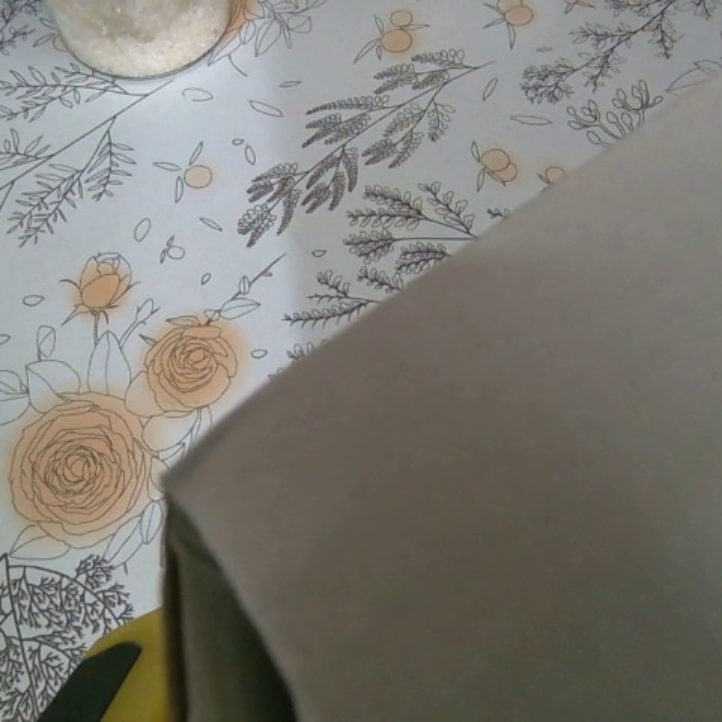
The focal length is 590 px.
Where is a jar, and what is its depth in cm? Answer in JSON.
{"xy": [128, 38], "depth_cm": 18.9}
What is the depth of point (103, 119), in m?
0.200
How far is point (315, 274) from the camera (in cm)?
18.2
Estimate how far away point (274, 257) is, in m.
0.184
